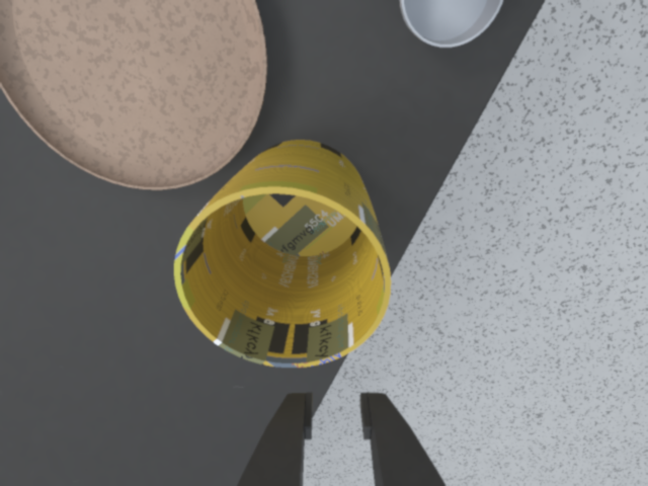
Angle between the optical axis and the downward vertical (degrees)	29
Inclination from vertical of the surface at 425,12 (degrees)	90
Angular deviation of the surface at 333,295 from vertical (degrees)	3
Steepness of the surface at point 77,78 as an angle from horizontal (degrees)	0
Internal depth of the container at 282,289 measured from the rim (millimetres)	88
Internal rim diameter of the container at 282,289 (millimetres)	82
